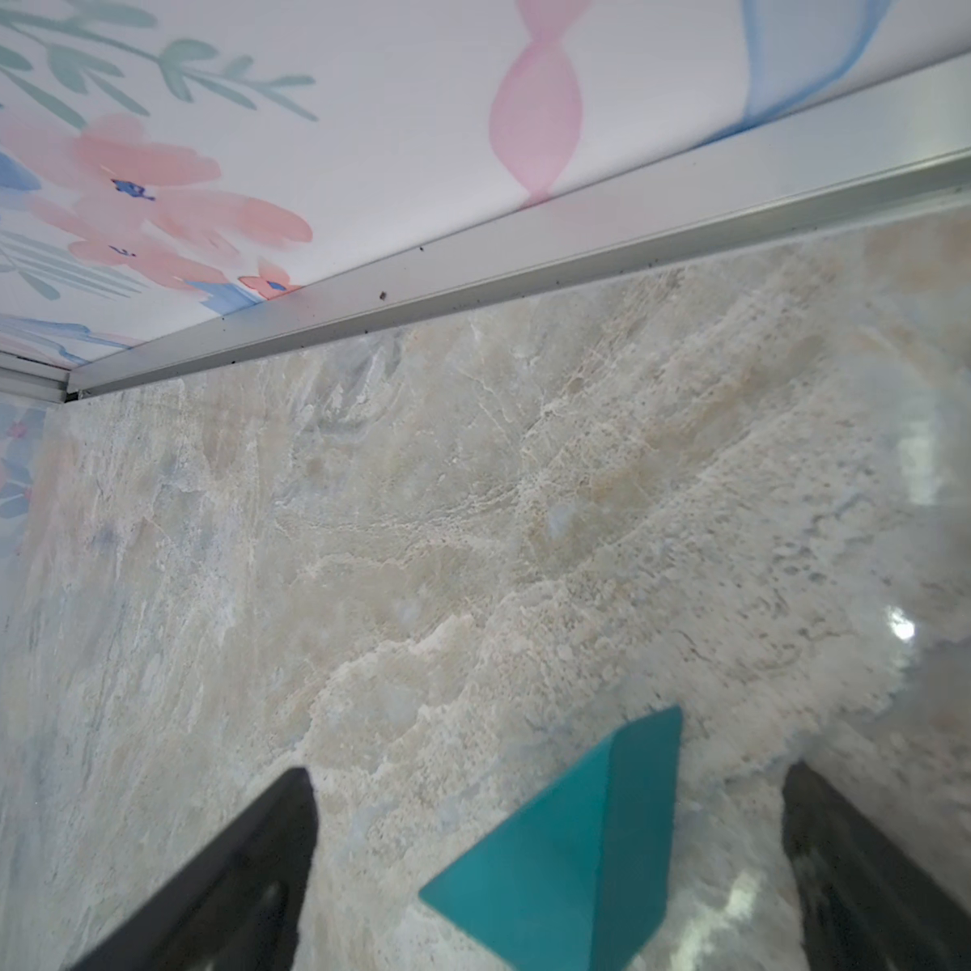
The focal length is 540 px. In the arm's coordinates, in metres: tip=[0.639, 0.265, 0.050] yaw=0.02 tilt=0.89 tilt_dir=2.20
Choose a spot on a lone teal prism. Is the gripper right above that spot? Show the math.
Lone teal prism: at (570, 858)
Where the gripper would land: (561, 795)
Gap right in the image ≈ 0.003 m
Gap up in the image ≈ -0.008 m
Image right, in the arm's axes = (cos(yaw), sin(yaw)) = (cos(0.02), sin(0.02)) = (1.000, 0.020)
Image up, in the arm's axes = (-sin(yaw), cos(yaw)) = (-0.020, 1.000)
Move = gap right × image right + gap up × image up = 0.003 × (1.000, 0.020) + (-0.008) × (-0.020, 1.000) = (0.003, -0.008) m
New position = tip + move = (0.639, 0.265) + (0.003, -0.008) = (0.642, 0.257) m
Distance to move = √(0.003² + (-0.008)²) = 0.009 m
Lined up (within 0.02 m)? 0.009 < 0.02, so yes
